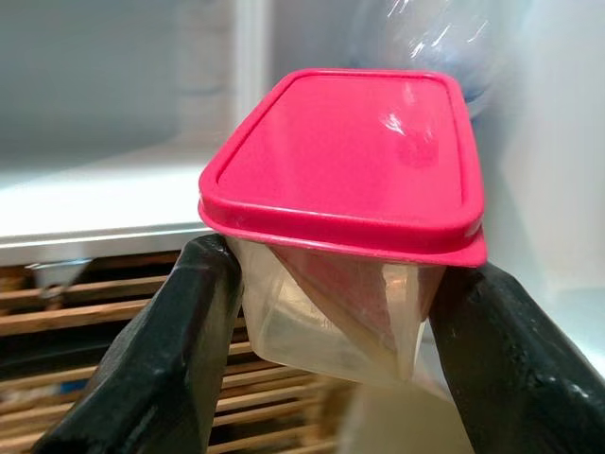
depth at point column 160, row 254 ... 0.357 metres.
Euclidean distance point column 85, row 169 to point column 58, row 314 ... 0.167 metres.
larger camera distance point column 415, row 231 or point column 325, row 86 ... Point column 325, row 86.
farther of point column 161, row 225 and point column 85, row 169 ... Point column 85, row 169.
